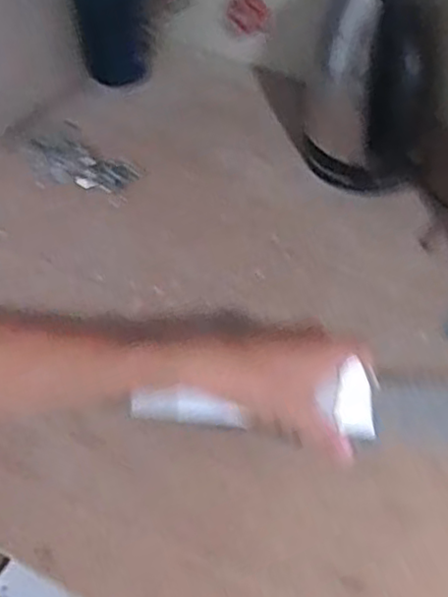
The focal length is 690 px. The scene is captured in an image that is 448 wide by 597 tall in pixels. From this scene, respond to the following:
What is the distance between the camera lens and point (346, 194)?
2.513ft

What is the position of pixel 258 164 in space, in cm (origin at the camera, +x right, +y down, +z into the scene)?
(4.1, -15.6, 80.8)

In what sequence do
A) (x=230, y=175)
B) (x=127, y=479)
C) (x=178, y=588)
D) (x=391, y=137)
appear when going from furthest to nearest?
(x=230, y=175) > (x=391, y=137) > (x=127, y=479) > (x=178, y=588)

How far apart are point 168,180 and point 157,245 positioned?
10.0cm

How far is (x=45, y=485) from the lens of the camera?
57.9cm

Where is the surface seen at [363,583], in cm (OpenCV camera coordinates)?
(10.5, 21.6, 51.0)

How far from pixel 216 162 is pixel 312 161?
0.375ft

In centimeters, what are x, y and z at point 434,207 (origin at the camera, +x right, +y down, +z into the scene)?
(23.0, -10.0, 74.3)

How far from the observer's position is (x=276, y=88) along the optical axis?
85.3 centimetres

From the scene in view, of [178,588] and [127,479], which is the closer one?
[178,588]

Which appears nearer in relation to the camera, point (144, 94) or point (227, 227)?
point (227, 227)

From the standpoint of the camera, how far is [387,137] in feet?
2.399

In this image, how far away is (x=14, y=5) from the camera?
755mm

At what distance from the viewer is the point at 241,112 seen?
851 mm

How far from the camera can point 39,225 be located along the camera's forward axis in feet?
2.470

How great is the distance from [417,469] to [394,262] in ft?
0.809

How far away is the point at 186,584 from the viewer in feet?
1.685

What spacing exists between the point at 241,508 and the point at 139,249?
317 mm

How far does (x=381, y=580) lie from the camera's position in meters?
0.511

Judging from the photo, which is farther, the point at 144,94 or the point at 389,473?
the point at 144,94

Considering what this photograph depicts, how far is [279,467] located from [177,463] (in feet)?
0.277

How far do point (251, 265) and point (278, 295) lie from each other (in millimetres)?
47

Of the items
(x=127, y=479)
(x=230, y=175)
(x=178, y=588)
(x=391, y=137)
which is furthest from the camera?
(x=230, y=175)
